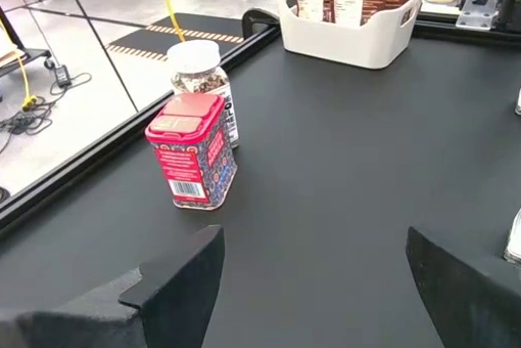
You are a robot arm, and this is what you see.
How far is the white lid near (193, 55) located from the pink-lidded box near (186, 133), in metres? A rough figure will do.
0.09 metres

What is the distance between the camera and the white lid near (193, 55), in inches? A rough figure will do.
12 inches

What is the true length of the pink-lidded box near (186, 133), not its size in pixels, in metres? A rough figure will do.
0.10 metres

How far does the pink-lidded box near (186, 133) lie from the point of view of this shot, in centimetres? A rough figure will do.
24 centimetres

